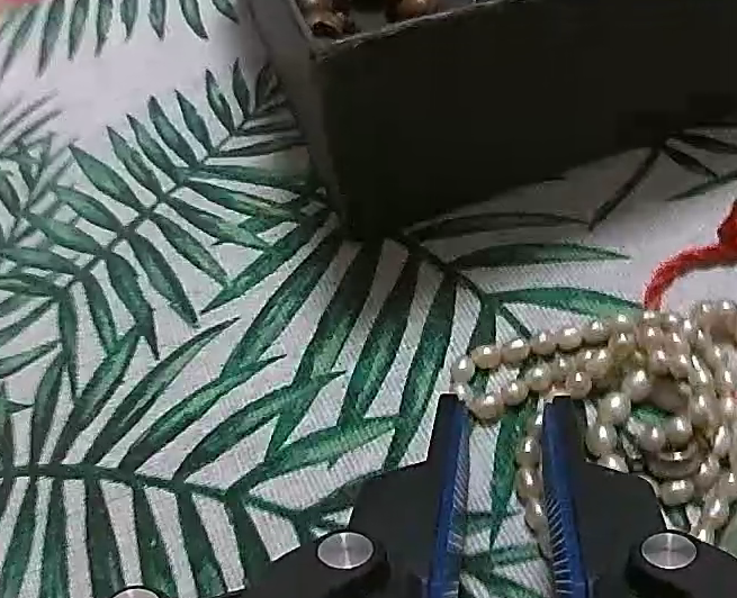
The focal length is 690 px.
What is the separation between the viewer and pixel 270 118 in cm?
18.6

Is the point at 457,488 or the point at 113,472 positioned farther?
the point at 113,472

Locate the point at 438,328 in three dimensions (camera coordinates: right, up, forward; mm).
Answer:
(15, -6, 145)

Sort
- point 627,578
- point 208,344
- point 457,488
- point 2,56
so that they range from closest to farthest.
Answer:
point 627,578 → point 457,488 → point 208,344 → point 2,56

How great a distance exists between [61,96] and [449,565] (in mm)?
191

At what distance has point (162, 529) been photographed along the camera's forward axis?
0.419 ft

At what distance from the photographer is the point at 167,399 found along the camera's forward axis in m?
0.143

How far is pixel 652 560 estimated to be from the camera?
73mm

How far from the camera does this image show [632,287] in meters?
0.145

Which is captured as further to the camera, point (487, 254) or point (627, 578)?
point (487, 254)

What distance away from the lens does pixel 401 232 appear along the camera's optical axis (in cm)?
16.0

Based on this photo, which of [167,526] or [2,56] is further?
[2,56]

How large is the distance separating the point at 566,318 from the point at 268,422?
6.6cm

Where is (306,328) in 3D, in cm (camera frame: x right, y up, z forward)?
(-1.3, -0.6, 14.9)

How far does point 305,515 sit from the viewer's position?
0.416 ft

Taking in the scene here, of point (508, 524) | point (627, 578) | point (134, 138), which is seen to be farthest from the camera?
point (134, 138)

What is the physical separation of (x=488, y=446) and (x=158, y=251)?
0.300ft

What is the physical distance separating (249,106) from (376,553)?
14.1 centimetres

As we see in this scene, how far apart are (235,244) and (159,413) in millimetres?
45

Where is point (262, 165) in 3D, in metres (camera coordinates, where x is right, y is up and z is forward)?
(-0.028, 0.034, 0.176)

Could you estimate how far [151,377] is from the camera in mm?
146

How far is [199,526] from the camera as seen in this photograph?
128mm

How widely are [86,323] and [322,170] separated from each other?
67 millimetres
